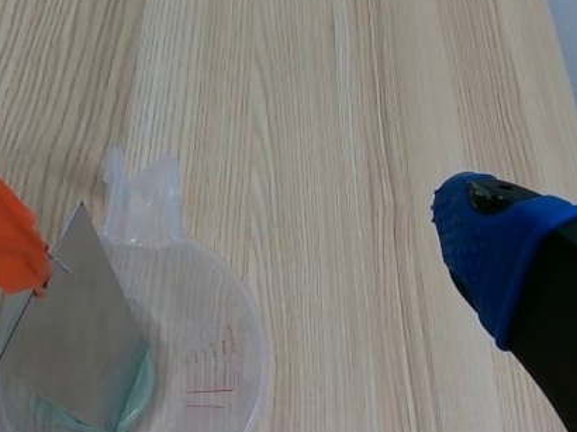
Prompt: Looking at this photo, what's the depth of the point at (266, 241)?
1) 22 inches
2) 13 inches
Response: 2) 13 inches

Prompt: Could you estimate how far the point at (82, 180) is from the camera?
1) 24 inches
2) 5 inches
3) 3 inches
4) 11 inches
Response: 4) 11 inches

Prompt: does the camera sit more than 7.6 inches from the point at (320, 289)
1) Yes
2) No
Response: 1) Yes

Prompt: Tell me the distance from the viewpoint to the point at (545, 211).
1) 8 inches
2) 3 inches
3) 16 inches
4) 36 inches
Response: 2) 3 inches

